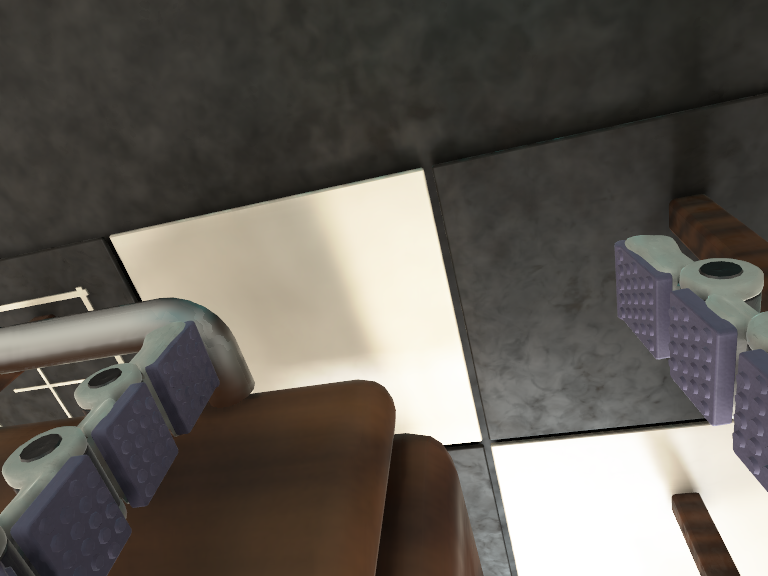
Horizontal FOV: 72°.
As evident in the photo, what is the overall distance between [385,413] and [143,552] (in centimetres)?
7.1

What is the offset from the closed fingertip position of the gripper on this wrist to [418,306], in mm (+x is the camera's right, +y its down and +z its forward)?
(52, 23, 732)

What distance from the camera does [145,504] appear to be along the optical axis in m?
0.118

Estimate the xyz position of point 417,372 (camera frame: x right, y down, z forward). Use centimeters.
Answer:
(6.0, 15.1, 94.6)

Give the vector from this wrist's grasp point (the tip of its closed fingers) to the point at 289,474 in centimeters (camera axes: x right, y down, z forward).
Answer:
(-3.0, 4.0, -1.2)

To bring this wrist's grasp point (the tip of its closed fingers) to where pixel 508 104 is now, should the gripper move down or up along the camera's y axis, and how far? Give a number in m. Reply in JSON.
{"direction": "up", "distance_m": 0.262}

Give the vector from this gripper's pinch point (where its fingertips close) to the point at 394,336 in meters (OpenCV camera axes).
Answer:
(0.013, 0.076, 0.766)

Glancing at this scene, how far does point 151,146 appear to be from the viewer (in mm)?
819

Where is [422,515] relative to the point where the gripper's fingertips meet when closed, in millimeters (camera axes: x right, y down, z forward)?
(6, 54, -4)

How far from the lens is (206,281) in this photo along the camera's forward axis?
90.5 centimetres

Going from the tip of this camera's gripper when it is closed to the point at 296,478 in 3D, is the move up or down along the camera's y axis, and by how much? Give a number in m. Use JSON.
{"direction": "down", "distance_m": 0.041}

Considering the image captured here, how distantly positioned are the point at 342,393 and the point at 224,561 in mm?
58

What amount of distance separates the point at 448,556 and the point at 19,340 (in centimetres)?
14.9

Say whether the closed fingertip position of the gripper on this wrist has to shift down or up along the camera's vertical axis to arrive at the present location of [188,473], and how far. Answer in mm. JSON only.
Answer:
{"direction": "down", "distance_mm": 44}

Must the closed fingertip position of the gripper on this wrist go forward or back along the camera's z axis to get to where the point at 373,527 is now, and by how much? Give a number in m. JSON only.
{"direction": "back", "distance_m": 0.022}

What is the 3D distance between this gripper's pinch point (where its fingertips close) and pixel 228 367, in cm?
6.0

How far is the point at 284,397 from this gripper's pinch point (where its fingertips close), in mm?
49

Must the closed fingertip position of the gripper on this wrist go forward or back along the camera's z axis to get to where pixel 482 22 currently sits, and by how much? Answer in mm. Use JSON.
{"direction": "forward", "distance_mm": 539}

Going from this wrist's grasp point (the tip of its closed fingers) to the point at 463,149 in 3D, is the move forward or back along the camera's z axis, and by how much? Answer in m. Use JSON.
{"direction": "forward", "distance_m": 0.619}

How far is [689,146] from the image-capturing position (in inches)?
28.22
